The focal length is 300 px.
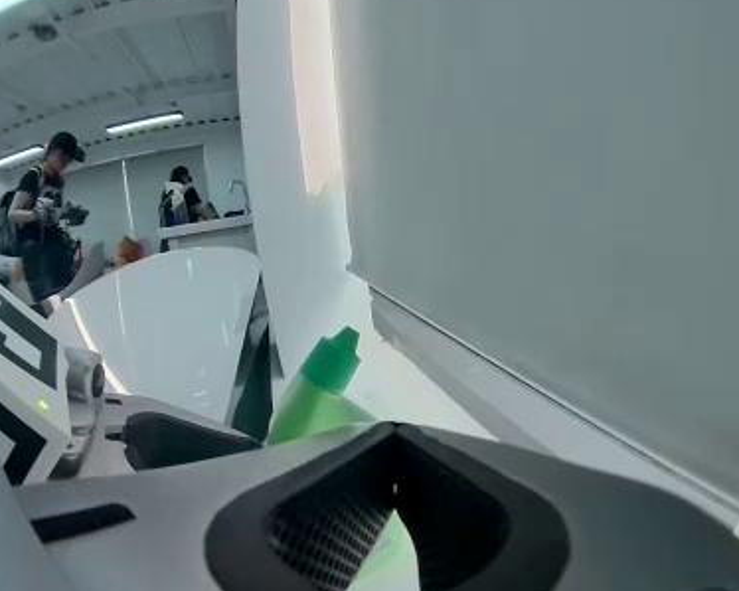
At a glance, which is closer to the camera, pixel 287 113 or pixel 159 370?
pixel 287 113

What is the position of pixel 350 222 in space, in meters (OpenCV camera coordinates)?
(-0.034, -0.131, 0.521)

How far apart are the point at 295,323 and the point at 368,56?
1.510 feet

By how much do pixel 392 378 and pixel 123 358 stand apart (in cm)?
88.8

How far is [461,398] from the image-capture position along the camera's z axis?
16.68 inches

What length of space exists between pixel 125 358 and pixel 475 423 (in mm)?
1038

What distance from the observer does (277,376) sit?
576 mm

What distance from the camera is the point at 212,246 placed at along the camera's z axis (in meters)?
1.357

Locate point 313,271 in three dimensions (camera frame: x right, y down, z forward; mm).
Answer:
(-107, -44, 556)

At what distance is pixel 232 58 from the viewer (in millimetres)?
2800

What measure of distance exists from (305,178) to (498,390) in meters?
0.470

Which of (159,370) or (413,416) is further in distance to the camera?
(159,370)

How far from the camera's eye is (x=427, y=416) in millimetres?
428

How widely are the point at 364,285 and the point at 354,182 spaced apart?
210mm

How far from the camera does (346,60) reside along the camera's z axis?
1.267ft

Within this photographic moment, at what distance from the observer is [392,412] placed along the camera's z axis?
0.456m

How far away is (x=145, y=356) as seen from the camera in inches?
33.32

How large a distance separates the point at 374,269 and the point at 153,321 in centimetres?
84.8

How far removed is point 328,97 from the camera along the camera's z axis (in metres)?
0.470

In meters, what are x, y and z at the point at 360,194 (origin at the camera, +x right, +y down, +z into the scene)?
(-0.015, -0.154, 0.439)
